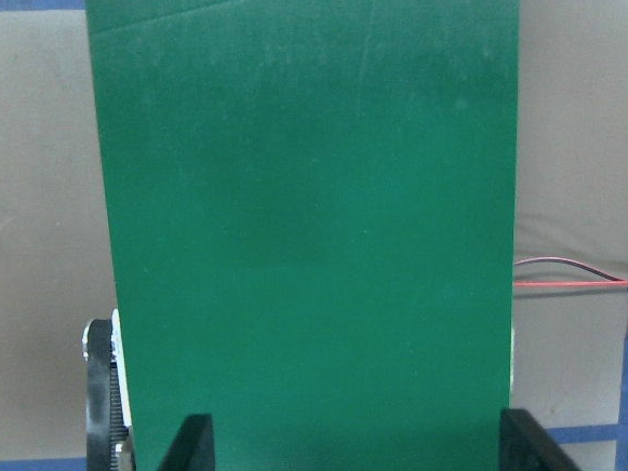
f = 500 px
Query: Checking: how far is the point at (531, 120) from my camera right now?
A. 15.0 cm
B. 25.4 cm
Result: B
Query: Tell me how far it is between the point at (249, 104) and the point at (471, 78).
A. 12.8 cm
B. 20.9 cm
C. 7.9 cm
D. 34.0 cm
Result: C
Query: Say the depth of the point at (275, 274).
A. 31.4 cm
B. 18.6 cm
Result: B
